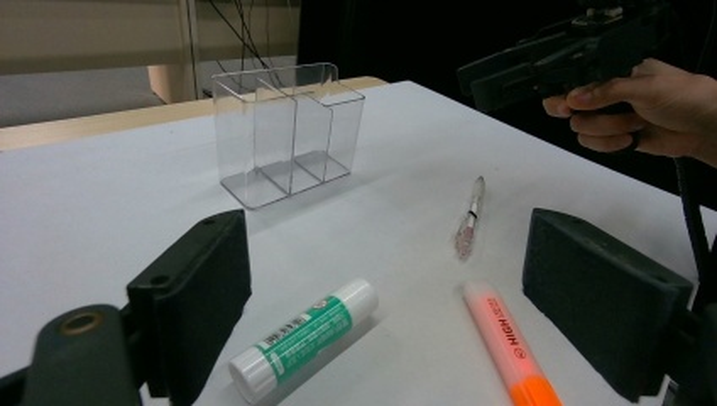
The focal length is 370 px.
Tell me how wide the organizer is. Reply in plain English.
Answer: About 0.130 m across.
Which one is deeper in the image, the orange highlighter or the organizer? Reply in plain English.
Answer: Farther: the organizer
